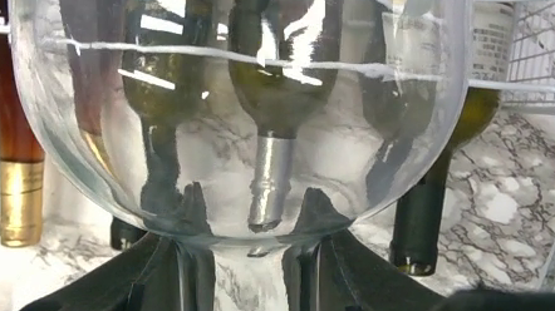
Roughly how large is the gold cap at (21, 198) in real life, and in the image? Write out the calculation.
Actual size ≈ 6.1 cm
Opposite edges: (21, 163), (21, 246)
Size in the image = 246 - 163 = 83 px
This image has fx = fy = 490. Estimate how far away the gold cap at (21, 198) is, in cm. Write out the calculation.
Depth = focal length × actual size / size in the image = 490 × 6.1 / 83 = 36.0 cm
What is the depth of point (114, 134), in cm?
7.1
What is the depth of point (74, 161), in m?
0.08
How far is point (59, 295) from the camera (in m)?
0.08
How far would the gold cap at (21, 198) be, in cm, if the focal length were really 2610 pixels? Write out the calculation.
Depth = focal length × actual size / size in the image = 2610 × 6.1 / 83 = 191.8 cm
